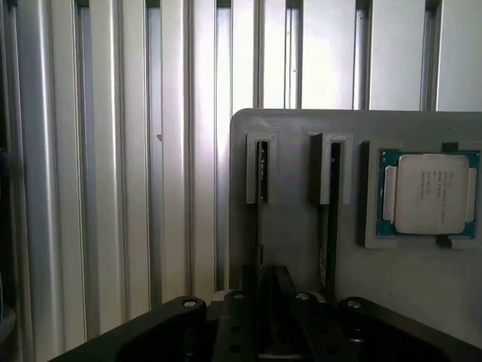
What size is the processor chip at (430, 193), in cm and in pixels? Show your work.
Physical size ≈ 5.1 cm
Edges: (380, 192), (474, 194)
Size in the image = √((474 - 380)² + (194 - 192)²) = 94 px
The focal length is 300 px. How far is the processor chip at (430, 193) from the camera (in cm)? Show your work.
Depth = focal length × physical size / size in the image = 300 × 5.1 / 94 = 16.3 cm
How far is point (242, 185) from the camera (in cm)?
16.9
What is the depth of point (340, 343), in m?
0.076
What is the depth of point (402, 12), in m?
0.169
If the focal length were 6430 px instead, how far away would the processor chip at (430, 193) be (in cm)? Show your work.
Depth = focal length × physical size / size in the image = 6430 × 5.1 / 94 = 348.9 cm
